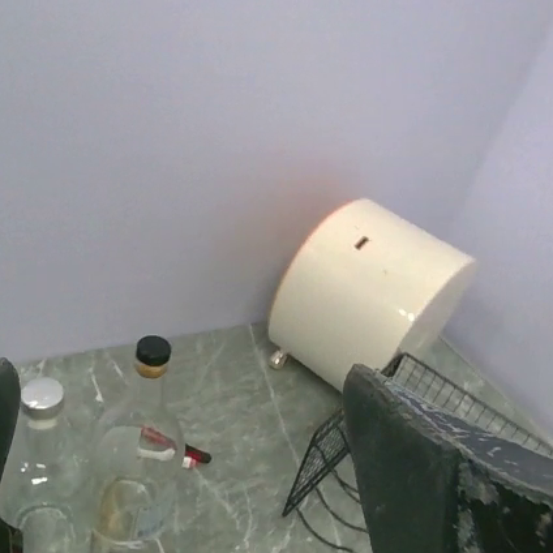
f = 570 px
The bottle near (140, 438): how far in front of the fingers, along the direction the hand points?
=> 146 millimeters.
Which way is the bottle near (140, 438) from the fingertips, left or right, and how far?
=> Left 51 millimeters.
